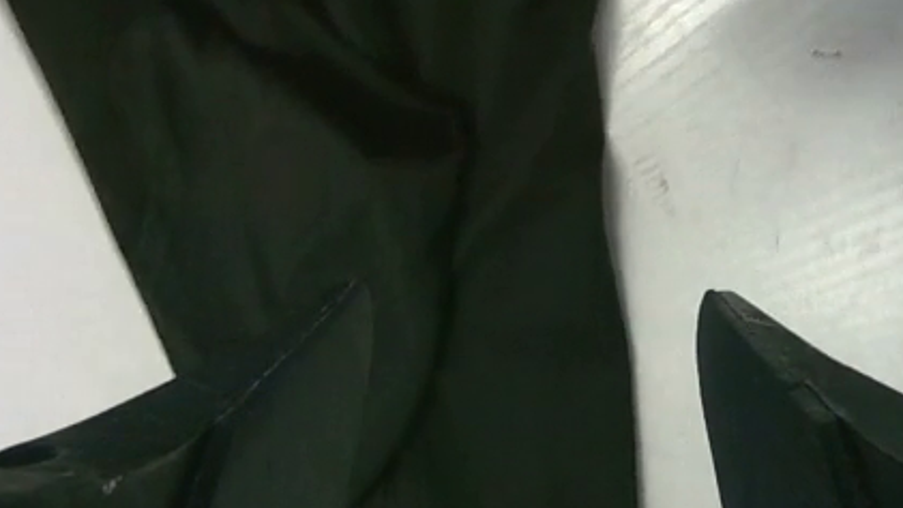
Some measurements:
**Question:** how far is the black tee at 339,73 in front of gripper along the direction its pointing
Answer in cm. Format: JSON
**Answer:** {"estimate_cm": 9.1}

**Question:** Is the black tee at 339,73 on the left or right of the gripper as seen in the photo? Format: JSON
**Answer:** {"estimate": "left"}

